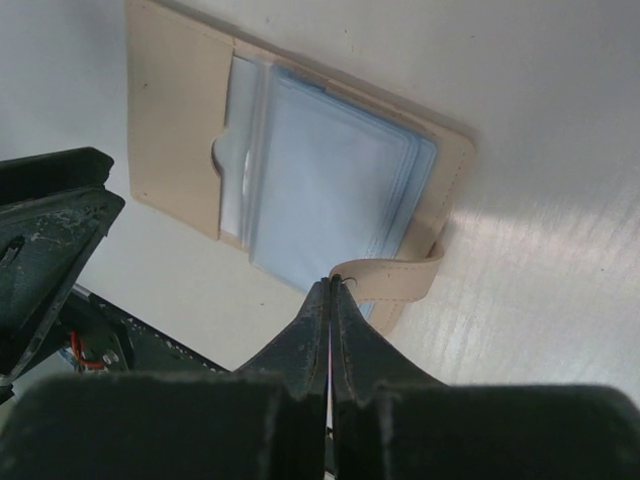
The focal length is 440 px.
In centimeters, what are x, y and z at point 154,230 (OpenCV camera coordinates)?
(-10.1, -0.6, 27.0)

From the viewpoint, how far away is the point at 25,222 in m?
0.154

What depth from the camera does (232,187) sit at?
0.213 meters

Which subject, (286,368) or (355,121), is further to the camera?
(355,121)

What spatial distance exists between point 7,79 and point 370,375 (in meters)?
0.307

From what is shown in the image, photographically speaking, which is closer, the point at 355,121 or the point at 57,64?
the point at 355,121

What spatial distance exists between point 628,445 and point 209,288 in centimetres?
25.6

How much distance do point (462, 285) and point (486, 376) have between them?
1.88 inches

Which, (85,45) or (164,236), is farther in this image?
(164,236)

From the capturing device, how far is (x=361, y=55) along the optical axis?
14.7 cm

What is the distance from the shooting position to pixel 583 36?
112mm

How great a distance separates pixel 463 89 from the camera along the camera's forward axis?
135 millimetres

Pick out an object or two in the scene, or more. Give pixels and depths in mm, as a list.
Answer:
- tan holder (170, 127): 215 mm
- light blue card (328, 188): 182 mm

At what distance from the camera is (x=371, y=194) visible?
0.173 metres

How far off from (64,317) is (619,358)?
409mm

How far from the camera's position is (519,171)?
0.452 feet

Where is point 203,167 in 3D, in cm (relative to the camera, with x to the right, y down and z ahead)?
(-5.7, -3.6, 21.6)

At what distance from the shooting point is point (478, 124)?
13.8 centimetres
